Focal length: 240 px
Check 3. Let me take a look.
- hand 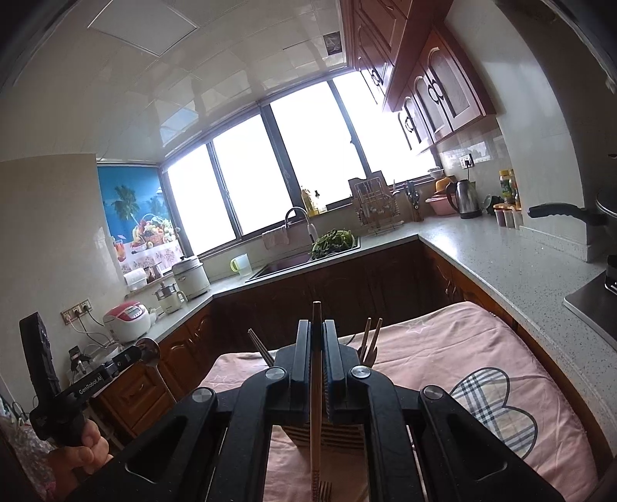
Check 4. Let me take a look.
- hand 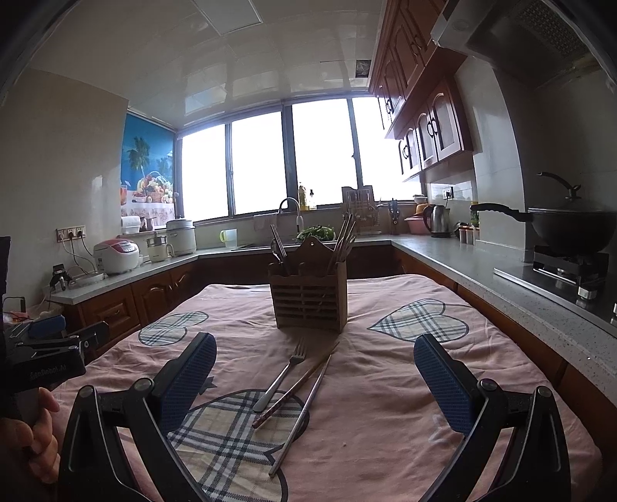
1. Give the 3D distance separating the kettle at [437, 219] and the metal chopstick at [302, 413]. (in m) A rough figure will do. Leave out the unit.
1.6
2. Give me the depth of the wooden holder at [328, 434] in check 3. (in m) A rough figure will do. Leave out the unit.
0.3
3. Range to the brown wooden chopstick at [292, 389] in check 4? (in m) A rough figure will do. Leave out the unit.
0.3
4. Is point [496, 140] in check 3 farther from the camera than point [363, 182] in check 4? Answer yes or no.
No
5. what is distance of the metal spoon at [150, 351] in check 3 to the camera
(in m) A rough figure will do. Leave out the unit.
0.2
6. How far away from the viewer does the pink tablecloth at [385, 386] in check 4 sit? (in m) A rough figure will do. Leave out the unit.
0.3
